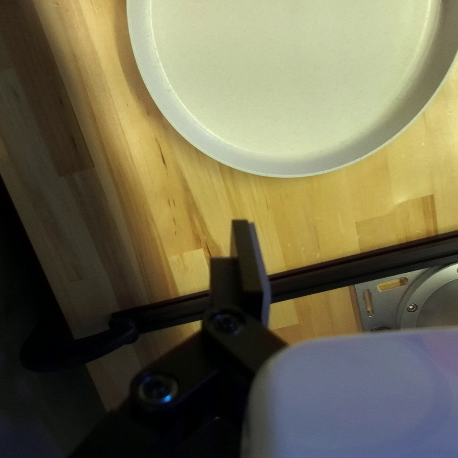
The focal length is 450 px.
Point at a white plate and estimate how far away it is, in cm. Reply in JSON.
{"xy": [298, 76], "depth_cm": 36.3}
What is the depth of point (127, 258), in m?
0.429
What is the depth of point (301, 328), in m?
0.450
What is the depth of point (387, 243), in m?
0.415
